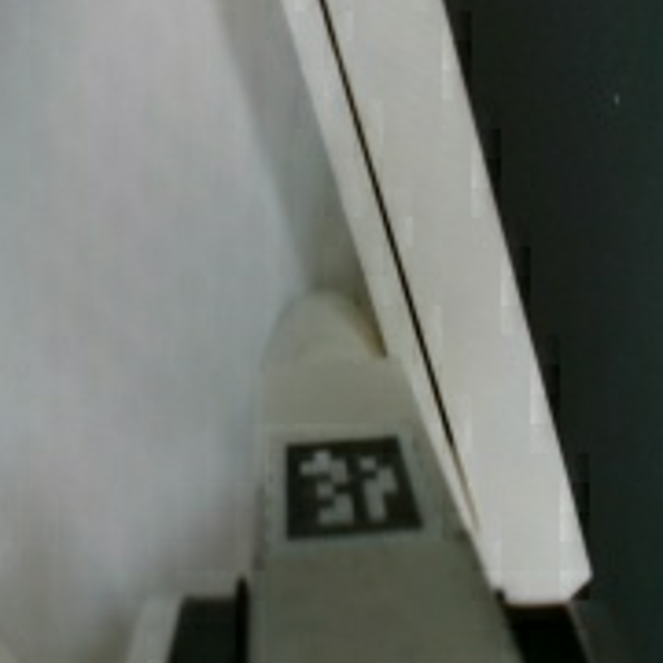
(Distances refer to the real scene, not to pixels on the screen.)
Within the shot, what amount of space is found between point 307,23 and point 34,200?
0.078 metres

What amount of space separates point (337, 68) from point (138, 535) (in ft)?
0.311

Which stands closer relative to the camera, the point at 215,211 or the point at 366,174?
the point at 366,174

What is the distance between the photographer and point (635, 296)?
0.158 meters

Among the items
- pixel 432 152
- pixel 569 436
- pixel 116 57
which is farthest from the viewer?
pixel 569 436

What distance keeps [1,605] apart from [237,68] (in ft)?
0.358

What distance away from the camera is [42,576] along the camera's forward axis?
0.165 meters

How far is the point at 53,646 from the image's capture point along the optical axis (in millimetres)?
168

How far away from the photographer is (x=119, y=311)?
153 mm

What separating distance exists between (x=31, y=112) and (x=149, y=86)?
0.029 metres

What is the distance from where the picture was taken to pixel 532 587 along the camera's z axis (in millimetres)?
140

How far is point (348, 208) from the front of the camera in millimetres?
125

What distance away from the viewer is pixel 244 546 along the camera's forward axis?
16.5cm

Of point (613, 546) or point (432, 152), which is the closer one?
point (432, 152)

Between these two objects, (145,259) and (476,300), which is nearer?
(476,300)

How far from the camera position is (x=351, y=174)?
0.123 metres

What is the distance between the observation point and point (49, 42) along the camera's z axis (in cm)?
14.1

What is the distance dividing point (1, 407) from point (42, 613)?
0.117 ft

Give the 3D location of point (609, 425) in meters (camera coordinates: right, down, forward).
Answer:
(0.078, 0.015, 0.164)

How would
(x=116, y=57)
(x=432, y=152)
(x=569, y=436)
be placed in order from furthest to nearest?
(x=569, y=436)
(x=116, y=57)
(x=432, y=152)

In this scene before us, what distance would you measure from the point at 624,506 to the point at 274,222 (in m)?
0.110

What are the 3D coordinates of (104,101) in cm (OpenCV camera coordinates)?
(-5.6, -3.2, 14.4)

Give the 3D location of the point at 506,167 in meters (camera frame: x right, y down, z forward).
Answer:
(0.045, -0.024, 0.151)
